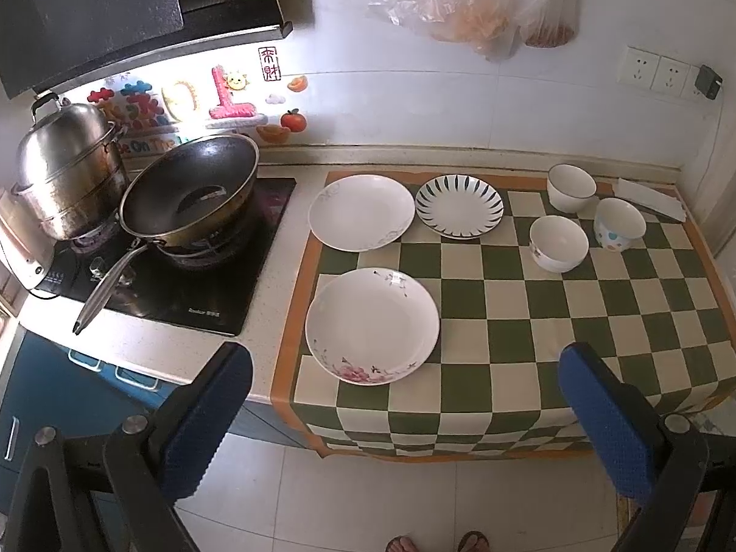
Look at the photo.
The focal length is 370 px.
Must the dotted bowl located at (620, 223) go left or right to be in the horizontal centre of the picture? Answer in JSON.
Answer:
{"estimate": "left"}
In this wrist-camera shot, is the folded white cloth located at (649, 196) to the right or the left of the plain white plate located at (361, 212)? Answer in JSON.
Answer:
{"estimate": "right"}
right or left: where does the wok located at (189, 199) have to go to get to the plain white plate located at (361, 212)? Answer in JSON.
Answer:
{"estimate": "right"}
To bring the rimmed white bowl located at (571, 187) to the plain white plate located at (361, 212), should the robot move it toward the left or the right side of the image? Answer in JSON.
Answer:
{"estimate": "left"}
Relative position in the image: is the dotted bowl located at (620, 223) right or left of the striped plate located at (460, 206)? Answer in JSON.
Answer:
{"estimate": "right"}
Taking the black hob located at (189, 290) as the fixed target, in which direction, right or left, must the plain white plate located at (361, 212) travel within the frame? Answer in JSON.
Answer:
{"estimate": "left"}
